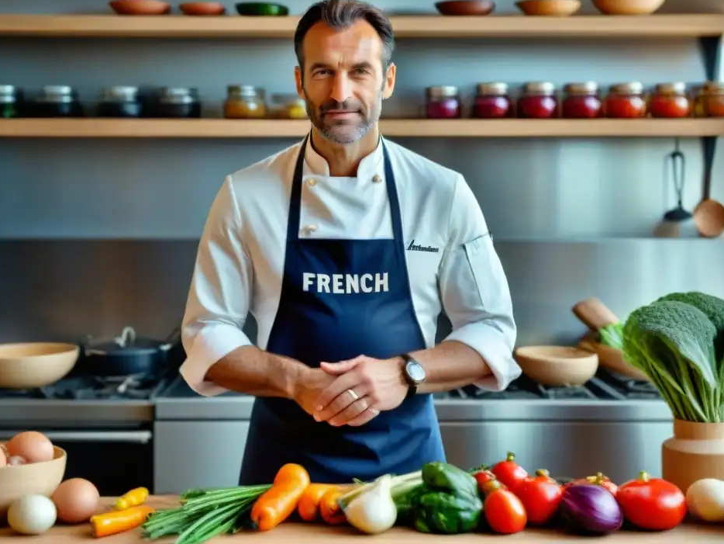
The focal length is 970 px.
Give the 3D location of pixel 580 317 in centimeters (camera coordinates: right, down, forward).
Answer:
(77, 16, 342)

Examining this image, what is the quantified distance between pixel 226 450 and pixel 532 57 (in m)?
1.84

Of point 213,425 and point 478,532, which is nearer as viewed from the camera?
point 478,532

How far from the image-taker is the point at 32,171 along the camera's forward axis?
3711 mm

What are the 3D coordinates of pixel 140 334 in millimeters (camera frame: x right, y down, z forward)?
(-831, 233, 3664)

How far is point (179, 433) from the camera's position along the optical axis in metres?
2.97

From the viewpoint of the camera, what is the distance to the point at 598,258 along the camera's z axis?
11.8 feet

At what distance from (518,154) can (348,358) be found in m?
1.80

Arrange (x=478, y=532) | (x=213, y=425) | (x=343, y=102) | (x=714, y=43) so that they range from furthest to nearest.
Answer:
1. (x=714, y=43)
2. (x=213, y=425)
3. (x=343, y=102)
4. (x=478, y=532)

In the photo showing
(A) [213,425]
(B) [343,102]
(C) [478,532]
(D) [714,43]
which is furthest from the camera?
(D) [714,43]

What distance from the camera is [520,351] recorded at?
11.0 ft

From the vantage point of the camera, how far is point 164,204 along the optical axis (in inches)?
146

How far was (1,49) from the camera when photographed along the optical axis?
12.0ft

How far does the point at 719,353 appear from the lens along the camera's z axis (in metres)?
1.72

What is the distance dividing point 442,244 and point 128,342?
1657 millimetres

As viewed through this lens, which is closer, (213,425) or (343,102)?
(343,102)

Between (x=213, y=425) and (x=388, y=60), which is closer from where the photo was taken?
(x=388, y=60)

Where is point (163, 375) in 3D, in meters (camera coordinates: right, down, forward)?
(-0.68, 0.35, 3.32)

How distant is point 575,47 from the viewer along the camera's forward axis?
11.9 ft

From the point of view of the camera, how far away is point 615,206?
368 cm

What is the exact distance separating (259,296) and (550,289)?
175 centimetres

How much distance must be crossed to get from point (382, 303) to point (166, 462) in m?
1.18

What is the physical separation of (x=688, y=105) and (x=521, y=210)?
2.32 feet
